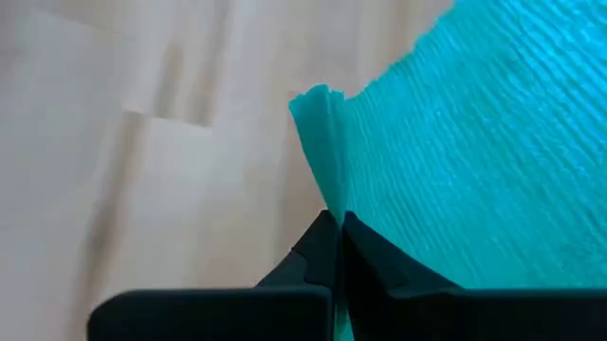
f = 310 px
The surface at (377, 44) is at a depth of 21.8 cm.
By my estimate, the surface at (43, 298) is 13.0 cm from the camera.
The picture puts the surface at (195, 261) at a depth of 15.3 cm.
